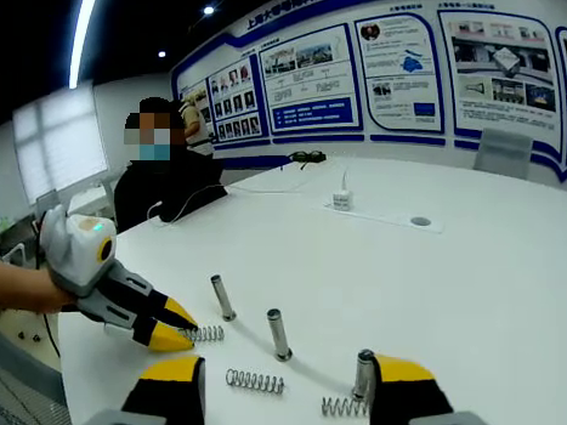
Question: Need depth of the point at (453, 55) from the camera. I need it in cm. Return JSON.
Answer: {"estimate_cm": 137.0}

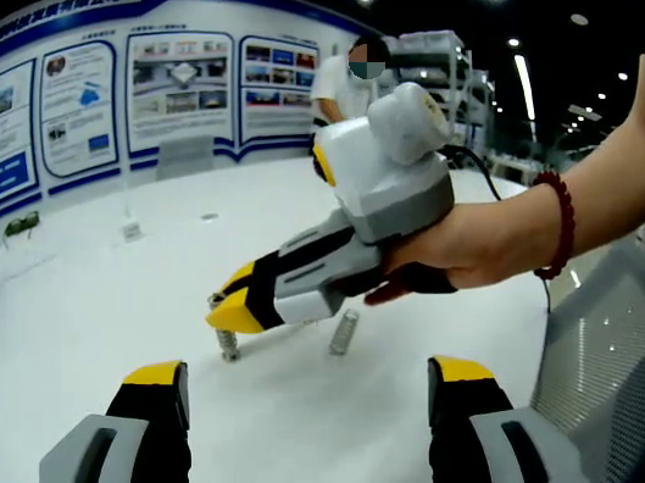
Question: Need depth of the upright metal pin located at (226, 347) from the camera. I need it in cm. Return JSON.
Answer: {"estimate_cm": 19.3}

